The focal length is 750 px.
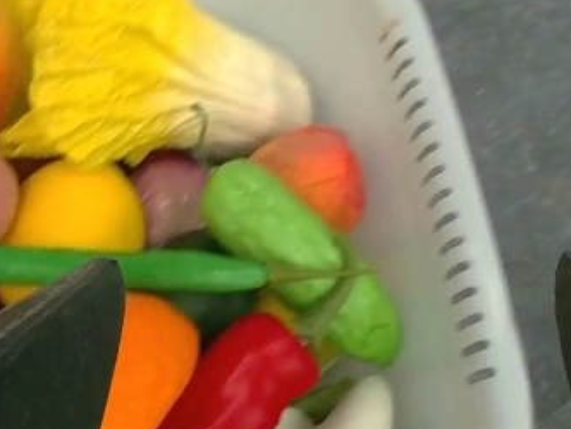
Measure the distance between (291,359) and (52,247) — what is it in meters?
0.116

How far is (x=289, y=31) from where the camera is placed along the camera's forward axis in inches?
16.61

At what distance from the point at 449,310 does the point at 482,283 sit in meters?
0.023

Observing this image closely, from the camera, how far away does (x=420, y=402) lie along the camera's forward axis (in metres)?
0.354

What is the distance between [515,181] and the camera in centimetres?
52.2

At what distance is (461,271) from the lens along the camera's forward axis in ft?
1.084

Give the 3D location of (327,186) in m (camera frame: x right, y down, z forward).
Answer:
(0.022, -0.014, 0.371)

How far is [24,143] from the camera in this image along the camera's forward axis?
0.340m

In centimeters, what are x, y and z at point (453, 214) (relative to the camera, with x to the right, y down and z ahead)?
(7.6, 0.0, 33.3)

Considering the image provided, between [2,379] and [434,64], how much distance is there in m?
0.297

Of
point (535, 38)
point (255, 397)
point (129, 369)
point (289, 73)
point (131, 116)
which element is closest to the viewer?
point (129, 369)

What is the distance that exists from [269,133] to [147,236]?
8.9 centimetres

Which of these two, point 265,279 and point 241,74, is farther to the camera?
point 241,74

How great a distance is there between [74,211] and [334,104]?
15.7 centimetres

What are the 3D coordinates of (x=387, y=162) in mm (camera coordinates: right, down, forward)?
(53, -27, 377)

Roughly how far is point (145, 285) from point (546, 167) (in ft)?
1.106

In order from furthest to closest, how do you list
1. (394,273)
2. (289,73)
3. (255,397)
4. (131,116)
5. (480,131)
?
(480,131)
(289,73)
(394,273)
(131,116)
(255,397)

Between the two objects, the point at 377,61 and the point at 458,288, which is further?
the point at 377,61

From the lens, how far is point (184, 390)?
0.309m

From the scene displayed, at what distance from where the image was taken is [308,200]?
368mm

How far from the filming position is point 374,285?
13.88 inches

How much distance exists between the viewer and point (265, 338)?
0.318 m
